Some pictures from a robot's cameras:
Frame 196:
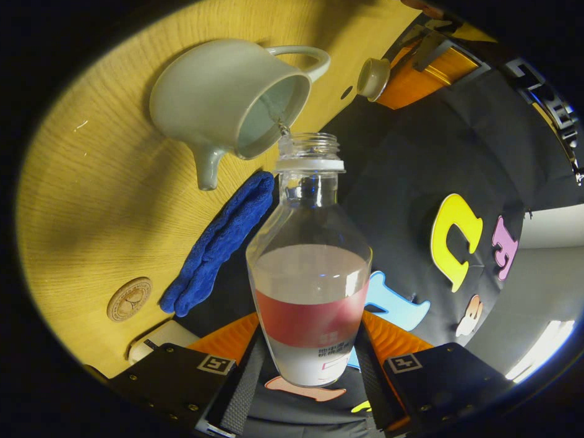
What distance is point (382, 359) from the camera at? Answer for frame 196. 62 mm
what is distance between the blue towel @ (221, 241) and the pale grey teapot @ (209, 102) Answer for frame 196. 281 mm
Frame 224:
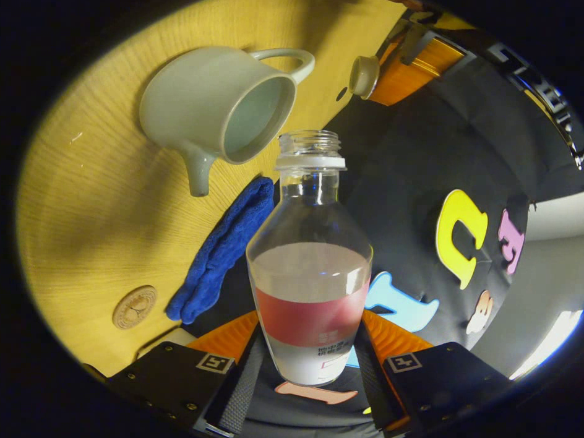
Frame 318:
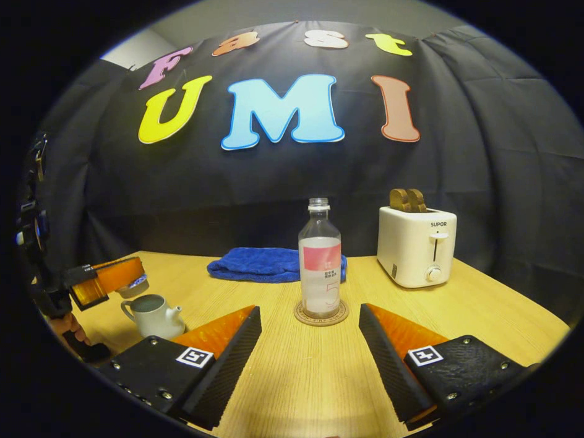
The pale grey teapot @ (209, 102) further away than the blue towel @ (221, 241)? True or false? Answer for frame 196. False
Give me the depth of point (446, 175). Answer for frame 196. 505 mm
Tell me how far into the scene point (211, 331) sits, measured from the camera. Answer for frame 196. 422 mm
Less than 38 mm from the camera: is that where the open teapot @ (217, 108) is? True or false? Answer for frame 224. False
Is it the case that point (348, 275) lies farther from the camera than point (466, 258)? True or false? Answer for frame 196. False
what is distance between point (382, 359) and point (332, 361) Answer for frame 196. 37 mm
